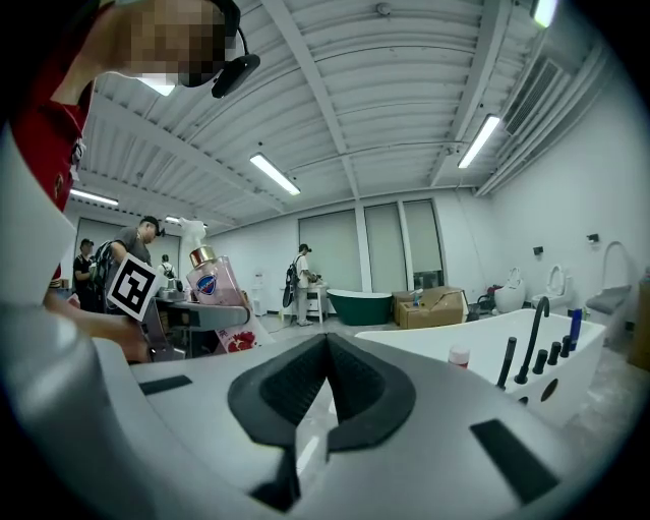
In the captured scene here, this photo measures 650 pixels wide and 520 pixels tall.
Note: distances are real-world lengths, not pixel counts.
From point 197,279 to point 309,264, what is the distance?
12.565ft

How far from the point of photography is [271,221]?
4.380 meters

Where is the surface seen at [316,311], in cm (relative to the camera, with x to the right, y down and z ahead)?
(-17.9, 113.7, 326.8)

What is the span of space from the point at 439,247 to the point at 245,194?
4.707 m

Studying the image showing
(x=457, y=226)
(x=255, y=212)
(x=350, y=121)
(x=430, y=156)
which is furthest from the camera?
(x=255, y=212)

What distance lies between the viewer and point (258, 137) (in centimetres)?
176.6

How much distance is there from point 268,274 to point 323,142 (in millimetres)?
3522

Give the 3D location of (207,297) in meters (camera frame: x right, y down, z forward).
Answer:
(-0.162, 0.052, 0.178)

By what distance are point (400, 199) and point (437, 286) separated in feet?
7.275

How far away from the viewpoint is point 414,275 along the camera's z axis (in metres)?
3.220

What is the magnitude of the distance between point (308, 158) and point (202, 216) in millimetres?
3364

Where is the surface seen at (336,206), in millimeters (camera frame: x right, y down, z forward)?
(289, -1400, 3851)

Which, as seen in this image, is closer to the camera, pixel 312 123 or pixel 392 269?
pixel 312 123

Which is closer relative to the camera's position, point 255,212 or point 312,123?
point 312,123

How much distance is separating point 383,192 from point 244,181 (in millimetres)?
3007

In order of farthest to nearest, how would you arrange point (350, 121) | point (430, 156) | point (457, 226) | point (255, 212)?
1. point (255, 212)
2. point (457, 226)
3. point (430, 156)
4. point (350, 121)

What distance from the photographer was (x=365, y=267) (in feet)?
11.372

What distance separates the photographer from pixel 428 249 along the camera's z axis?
3.160m

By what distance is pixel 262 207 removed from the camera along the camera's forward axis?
3.983 m

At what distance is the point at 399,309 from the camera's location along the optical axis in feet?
7.766

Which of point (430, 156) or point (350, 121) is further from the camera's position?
point (430, 156)

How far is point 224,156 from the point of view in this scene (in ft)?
6.437

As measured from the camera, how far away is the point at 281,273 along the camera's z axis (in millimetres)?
4124
